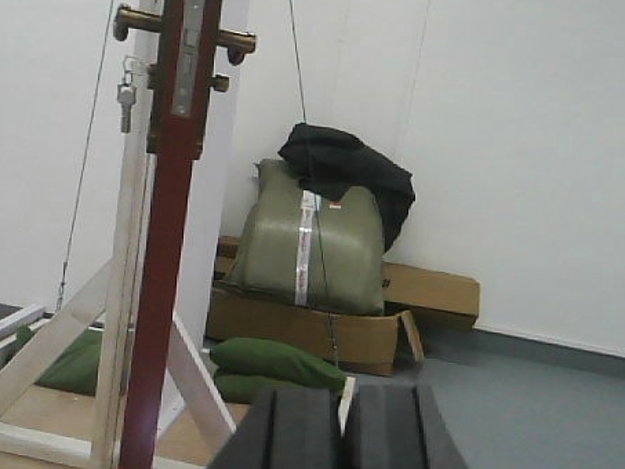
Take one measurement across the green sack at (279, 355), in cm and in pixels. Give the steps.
Actual span ≈ 11.8 cm
Edge pixels: (275, 378), (282, 343)
Span in pixels = sqrt((282 - 275)^2 + (378 - 343)^2) = 36 px
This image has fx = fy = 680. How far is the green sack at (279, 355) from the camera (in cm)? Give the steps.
Depth = focal length * actual span / span in pixels = 680 * 11.8 / 36 = 222.9 cm
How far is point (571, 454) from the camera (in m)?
2.349
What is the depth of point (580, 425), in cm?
259.1
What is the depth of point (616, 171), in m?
3.032
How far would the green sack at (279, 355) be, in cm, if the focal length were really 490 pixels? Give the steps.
Depth = focal length * actual span / span in pixels = 490 * 11.8 / 36 = 160.6 cm
